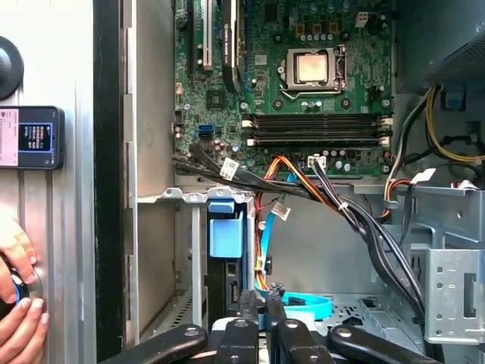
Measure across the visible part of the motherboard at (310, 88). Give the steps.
Real size ≈ 24.3 cm
Opposite edges: (175, 88), (392, 88)
Size in the image = 392 - 175 = 217 px
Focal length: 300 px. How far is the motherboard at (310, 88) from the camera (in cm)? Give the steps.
Depth = focal length · real size / size in the image = 300 · 24.3 / 217 = 33.6 cm
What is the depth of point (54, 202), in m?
0.383
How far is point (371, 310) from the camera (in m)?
0.328
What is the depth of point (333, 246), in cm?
35.6
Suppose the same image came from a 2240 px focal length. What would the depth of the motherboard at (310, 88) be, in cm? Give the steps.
Depth = focal length · real size / size in the image = 2240 · 24.3 / 217 = 250.8 cm
